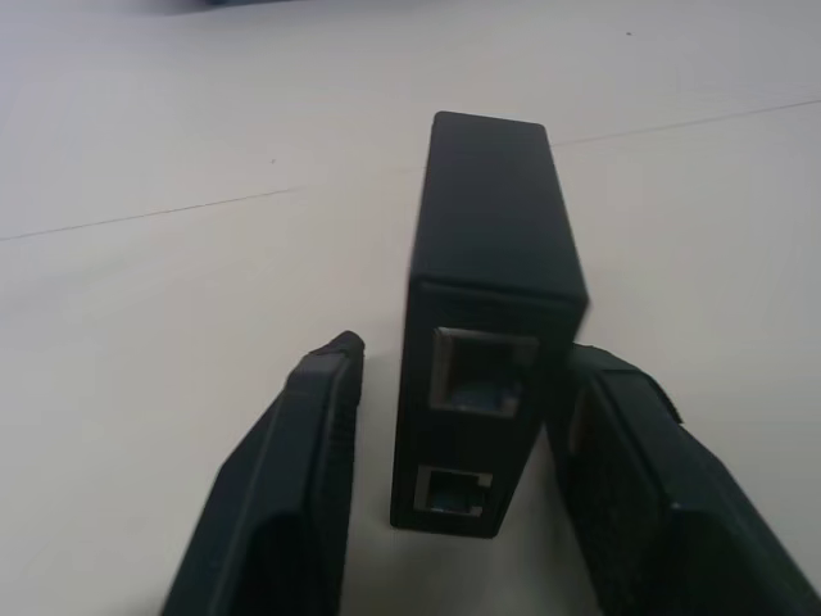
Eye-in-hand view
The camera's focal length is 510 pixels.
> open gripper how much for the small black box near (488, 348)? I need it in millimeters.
22 mm
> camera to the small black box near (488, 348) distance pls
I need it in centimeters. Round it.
7 cm
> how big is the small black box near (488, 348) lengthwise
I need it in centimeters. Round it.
8 cm
